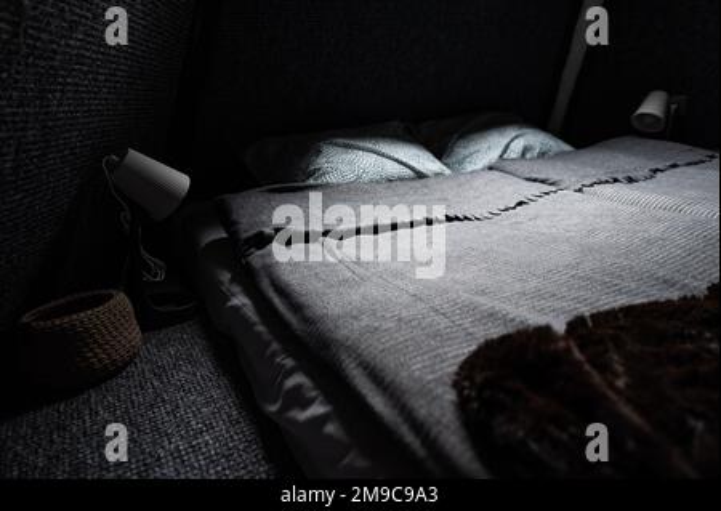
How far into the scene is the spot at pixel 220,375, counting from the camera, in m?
1.047m.

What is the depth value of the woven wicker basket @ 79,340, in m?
0.920m.

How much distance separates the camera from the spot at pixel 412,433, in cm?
60.4cm.

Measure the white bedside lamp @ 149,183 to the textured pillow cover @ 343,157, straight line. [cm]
54.4cm.

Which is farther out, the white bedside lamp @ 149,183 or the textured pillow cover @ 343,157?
The textured pillow cover.

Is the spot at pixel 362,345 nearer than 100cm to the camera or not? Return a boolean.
True

